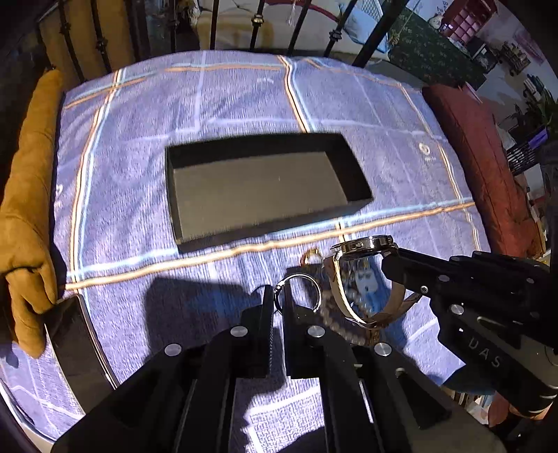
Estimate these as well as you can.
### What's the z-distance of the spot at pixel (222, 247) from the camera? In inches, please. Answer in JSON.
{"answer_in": 7.8}

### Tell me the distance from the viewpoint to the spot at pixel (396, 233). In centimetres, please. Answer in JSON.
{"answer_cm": 25.1}

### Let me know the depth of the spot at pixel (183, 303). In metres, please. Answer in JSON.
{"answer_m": 0.172}

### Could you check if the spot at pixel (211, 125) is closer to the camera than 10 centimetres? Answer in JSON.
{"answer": false}

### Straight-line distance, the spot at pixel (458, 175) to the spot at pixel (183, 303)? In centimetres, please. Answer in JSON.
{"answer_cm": 53.8}

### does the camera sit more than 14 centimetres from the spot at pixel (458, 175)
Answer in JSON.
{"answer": true}

